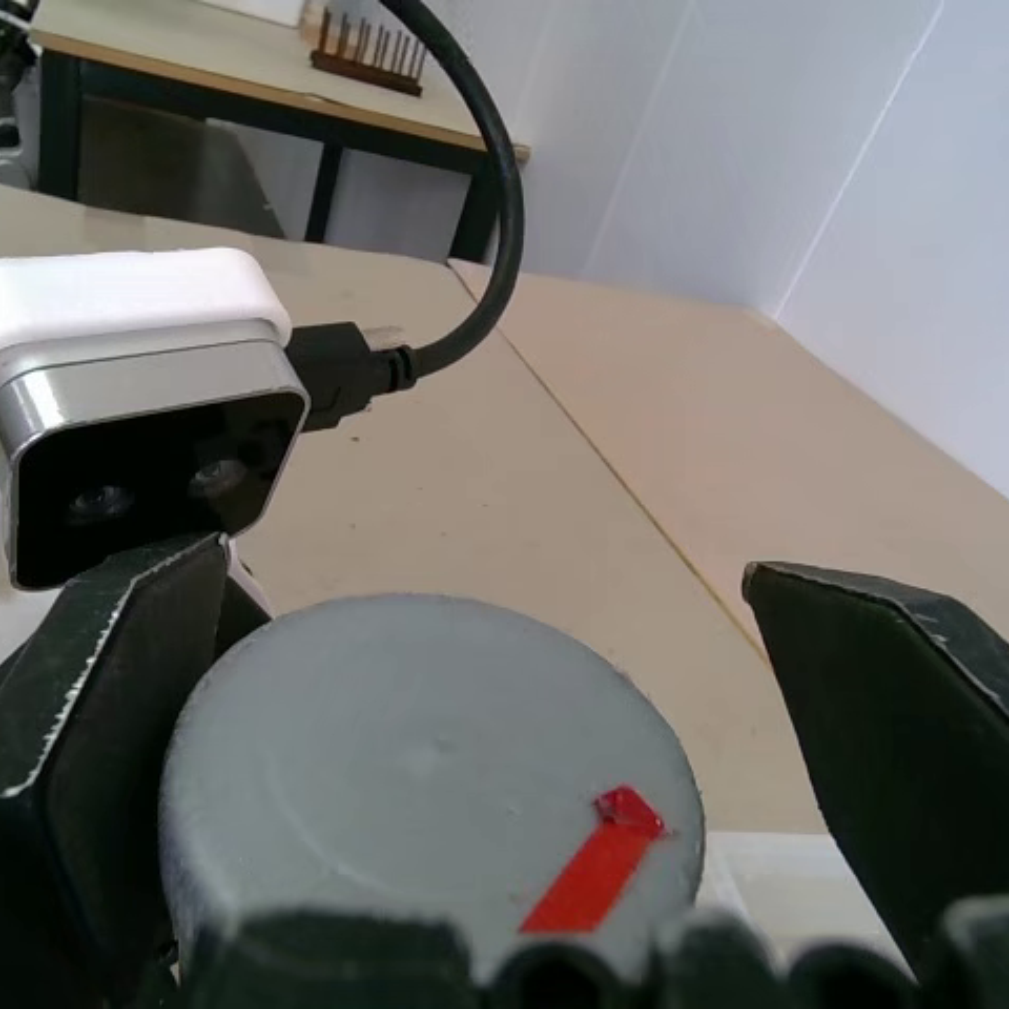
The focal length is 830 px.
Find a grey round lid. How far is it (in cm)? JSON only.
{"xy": [394, 755], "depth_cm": 6.7}
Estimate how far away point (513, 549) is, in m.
0.413
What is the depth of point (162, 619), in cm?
8.0
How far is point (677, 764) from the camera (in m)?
0.070
